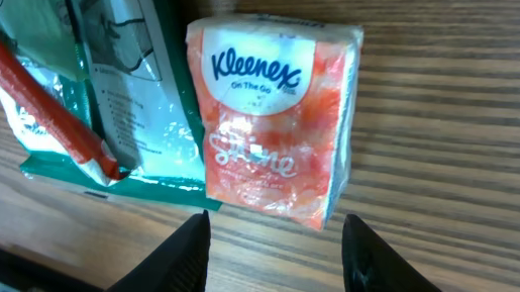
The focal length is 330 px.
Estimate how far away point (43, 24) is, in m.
0.124
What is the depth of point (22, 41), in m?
0.116
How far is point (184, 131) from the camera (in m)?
0.140
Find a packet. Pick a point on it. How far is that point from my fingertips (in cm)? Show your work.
Where the fingertips would meet: pixel (274, 230), depth ≈ 9.5 cm
Packet: pixel (273, 64), depth ≈ 9.6 cm
Ahead = object depth − fingertip depth = 9.6 − 9.5 = 0.1 cm
Right of the fingertips ≈ 0.0 cm
Down from the fingertips ≈ -4.8 cm
Distance = √(ahead² + right² + down²) = √(0.1² + 0.0² + (-4.8)²) = 4.8 cm
